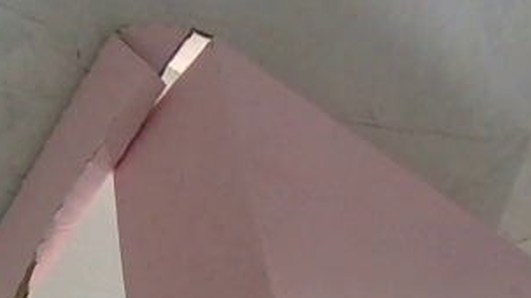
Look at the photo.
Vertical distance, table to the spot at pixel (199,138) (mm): 39
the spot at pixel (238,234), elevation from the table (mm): 63
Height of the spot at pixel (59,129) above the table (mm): 0
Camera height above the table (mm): 146
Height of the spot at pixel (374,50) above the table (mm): 0
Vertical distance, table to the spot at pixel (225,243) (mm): 62
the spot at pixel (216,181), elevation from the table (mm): 51
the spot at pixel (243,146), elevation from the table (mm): 49
